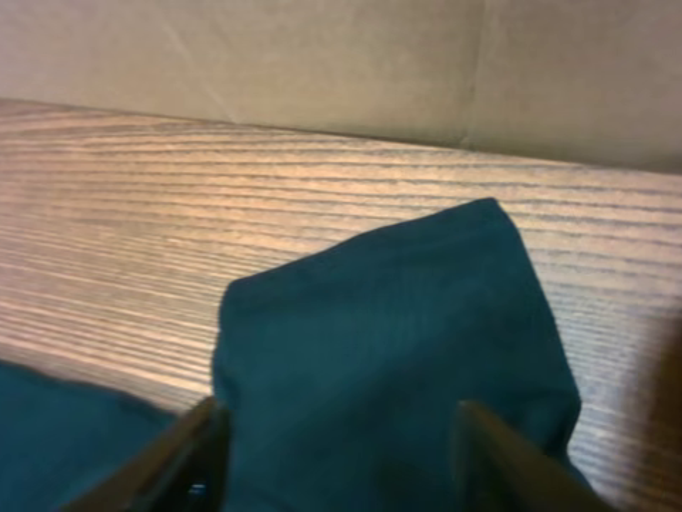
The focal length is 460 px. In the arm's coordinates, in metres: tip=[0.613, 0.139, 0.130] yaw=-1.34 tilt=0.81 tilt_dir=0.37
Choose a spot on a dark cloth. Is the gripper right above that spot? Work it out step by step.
Dark cloth: at (9, 435)
Spot straight below the gripper: (377, 428)
Offset right in the image ≈ -0.194 m
Offset up in the image ≈ -0.005 m
Image right, in the arm's axes = (cos(yaw), sin(yaw)) = (cos(-1.34), sin(-1.34)) = (0.229, -0.973)
Image up, in the arm's axes = (-sin(yaw), cos(yaw)) = (0.973, 0.229)
Move = offset right · image right + offset up · image up = -0.194 · (0.229, -0.973) + (-0.005) · (0.973, 0.229) = (-0.049, 0.188) m
Target = tip + move = (0.613, 0.139) + (-0.049, 0.188) = (0.564, 0.327) m
Length of the move = √((-0.049)² + 0.188²) = 0.194 m
Lined up (within 0.02 m)? 0.194 ≥ 0.02, so no
